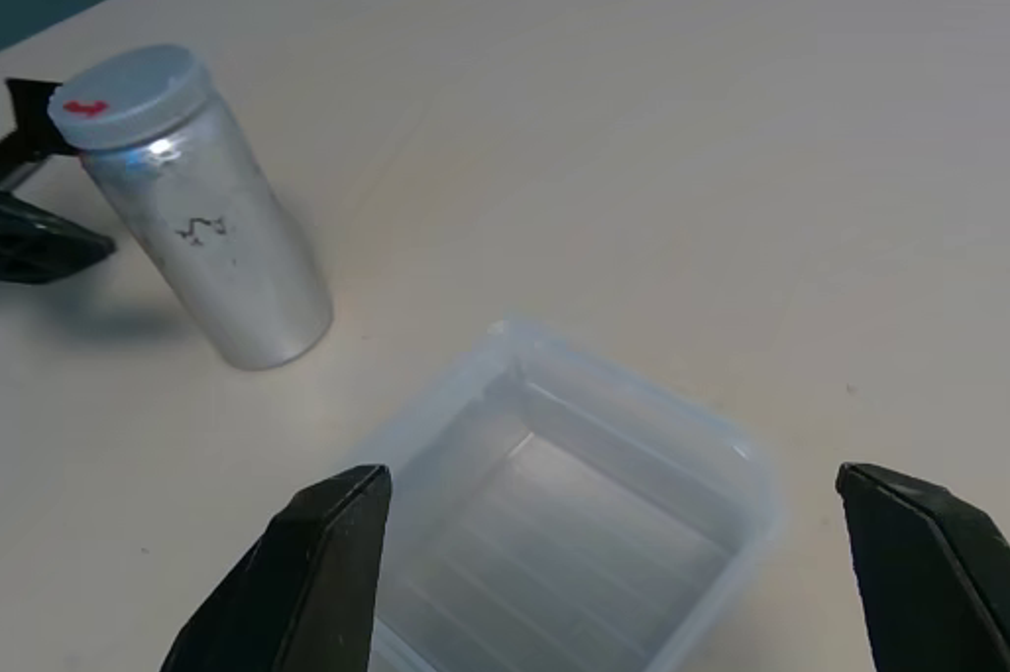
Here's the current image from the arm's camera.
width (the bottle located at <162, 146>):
5 centimetres
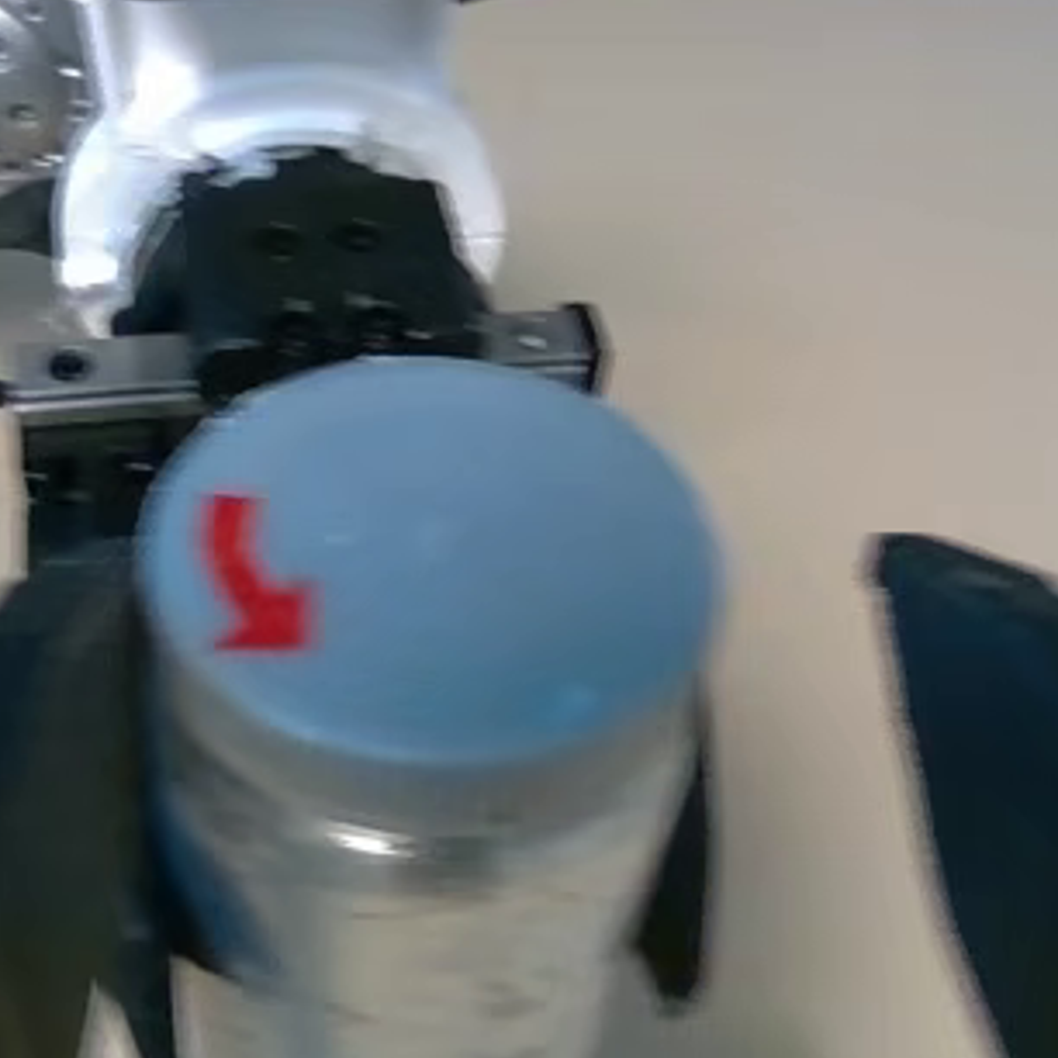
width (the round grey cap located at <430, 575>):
5 centimetres
